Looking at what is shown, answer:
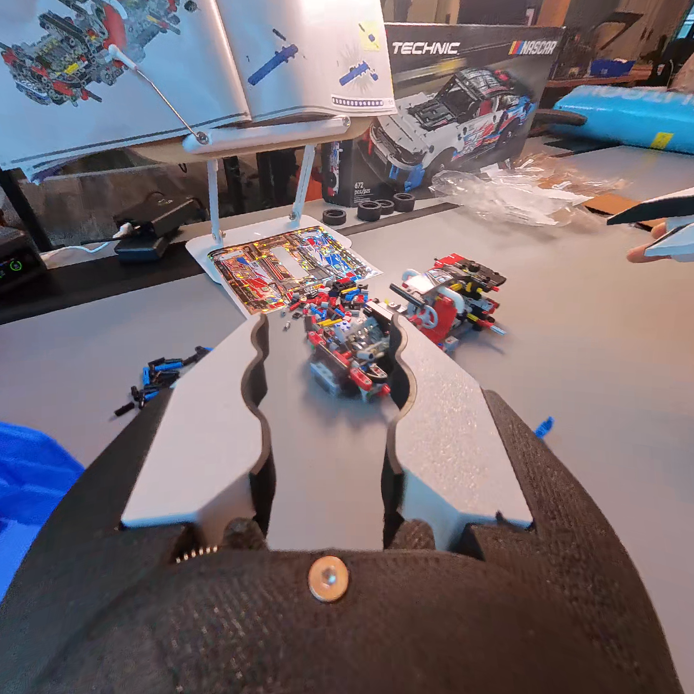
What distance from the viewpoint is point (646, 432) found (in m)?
0.296

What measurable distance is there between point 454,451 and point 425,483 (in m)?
0.012

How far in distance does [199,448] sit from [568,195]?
2.363 ft

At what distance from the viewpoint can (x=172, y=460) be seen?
70mm

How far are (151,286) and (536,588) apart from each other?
48.6cm

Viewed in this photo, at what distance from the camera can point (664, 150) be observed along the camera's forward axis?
92.3 cm

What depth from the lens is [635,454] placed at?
0.916ft

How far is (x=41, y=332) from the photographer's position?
13.83 inches

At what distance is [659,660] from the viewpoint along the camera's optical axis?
4.8 cm

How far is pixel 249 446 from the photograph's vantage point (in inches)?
2.93

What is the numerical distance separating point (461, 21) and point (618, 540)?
83.5 centimetres

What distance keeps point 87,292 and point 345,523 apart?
0.423m

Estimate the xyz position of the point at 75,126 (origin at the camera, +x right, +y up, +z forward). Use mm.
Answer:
(-248, 200, 294)

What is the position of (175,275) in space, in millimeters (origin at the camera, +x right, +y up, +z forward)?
(-238, 98, 452)

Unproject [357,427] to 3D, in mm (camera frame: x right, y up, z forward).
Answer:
(8, -68, 284)

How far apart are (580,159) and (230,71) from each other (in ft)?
2.809

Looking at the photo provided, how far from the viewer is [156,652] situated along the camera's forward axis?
0.041 m

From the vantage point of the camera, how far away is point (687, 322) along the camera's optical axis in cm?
41.8
